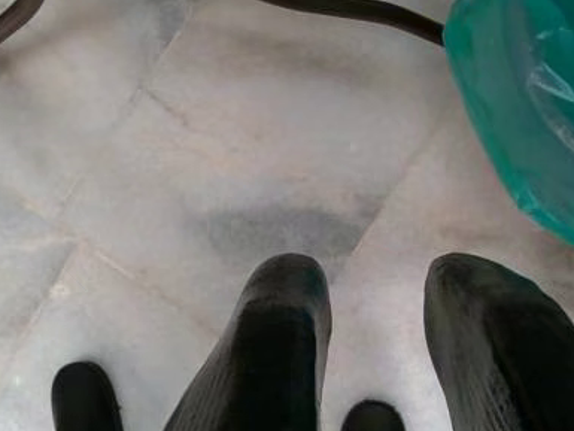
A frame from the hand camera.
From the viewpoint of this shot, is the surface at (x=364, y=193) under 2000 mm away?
yes
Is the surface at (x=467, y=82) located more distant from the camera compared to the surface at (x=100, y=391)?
no
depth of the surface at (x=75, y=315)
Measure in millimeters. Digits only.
690
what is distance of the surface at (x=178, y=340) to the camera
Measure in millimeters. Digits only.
668
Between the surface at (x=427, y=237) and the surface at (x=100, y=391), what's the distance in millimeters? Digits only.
394
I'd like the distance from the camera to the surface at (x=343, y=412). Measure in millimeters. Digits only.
633
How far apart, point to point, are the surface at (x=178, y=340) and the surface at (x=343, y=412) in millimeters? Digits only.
198
